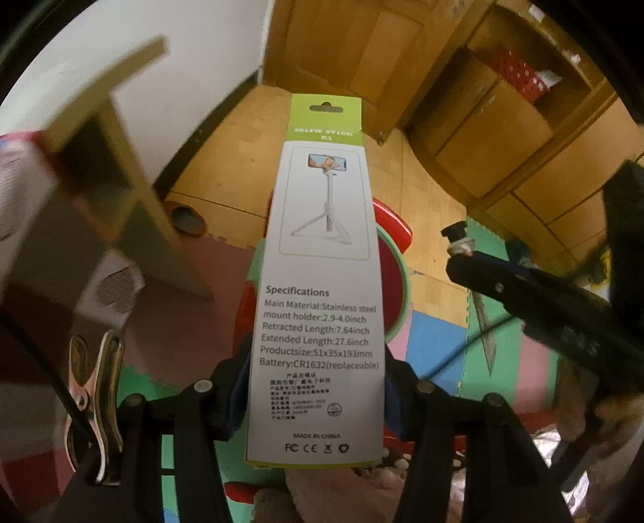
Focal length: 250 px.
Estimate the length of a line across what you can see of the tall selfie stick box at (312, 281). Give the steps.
True size ≈ 5.1 cm
Edge pixels: (260, 279), (380, 284)
Size in pixels = √((380 − 260)² + (284 − 279)²) = 120 px
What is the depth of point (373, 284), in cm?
10.4
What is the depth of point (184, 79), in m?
0.594
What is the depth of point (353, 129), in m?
0.151
